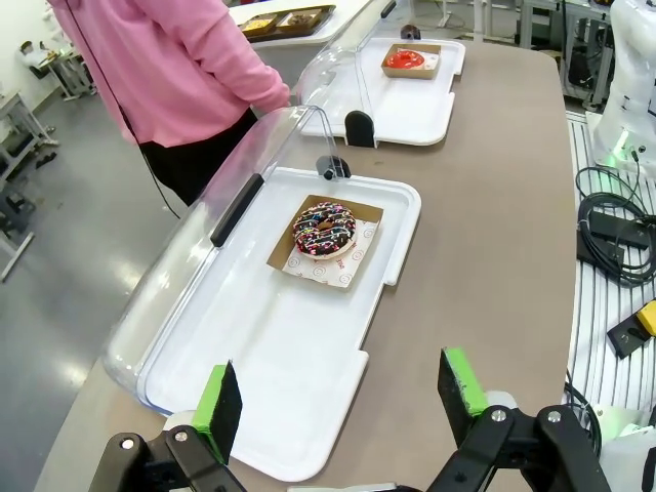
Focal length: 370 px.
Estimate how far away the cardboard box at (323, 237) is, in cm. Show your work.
Actual span ≈ 13.1 cm
Opposite edges: (288, 225), (369, 253)
Span in the image = √((369 - 288)² + (253 - 225)²) = 86 px
Depth = focal length · actual span / span in the image = 370 · 13.1 / 86 = 56.4 cm
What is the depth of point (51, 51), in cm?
363.8
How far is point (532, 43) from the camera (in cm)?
206.0
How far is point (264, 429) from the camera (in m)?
0.411
